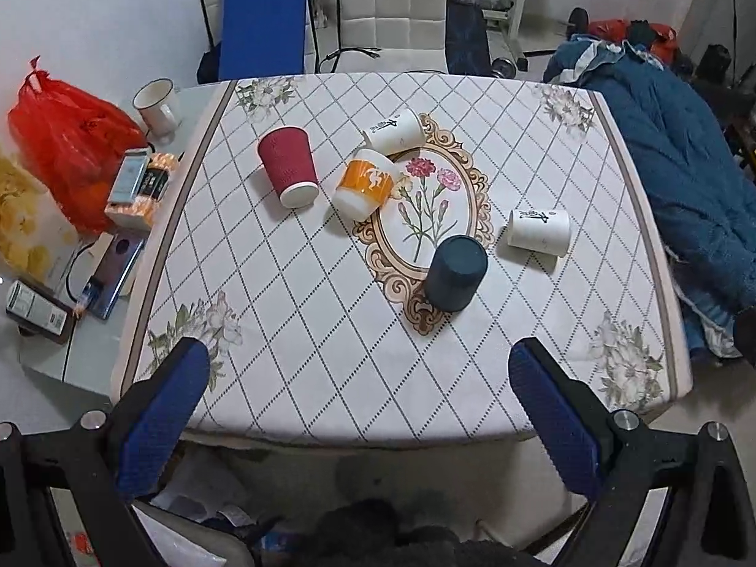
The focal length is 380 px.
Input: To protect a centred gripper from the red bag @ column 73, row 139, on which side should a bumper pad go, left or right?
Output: left
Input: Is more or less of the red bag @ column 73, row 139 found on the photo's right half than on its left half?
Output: less
